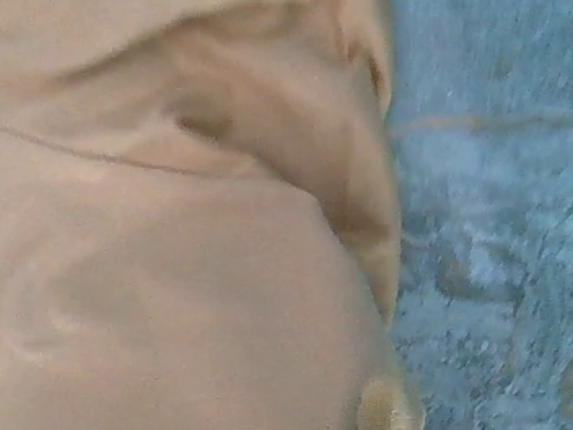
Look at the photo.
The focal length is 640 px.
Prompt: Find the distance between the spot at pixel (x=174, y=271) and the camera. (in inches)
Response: Maybe 6.7 in.

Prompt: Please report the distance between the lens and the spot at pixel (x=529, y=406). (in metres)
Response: It's about 0.176 m away.

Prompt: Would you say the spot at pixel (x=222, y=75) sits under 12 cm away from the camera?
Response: No

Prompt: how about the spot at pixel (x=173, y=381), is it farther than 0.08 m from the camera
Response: Yes

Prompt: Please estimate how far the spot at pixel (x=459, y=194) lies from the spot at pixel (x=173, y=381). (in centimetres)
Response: I get 9.4 cm.

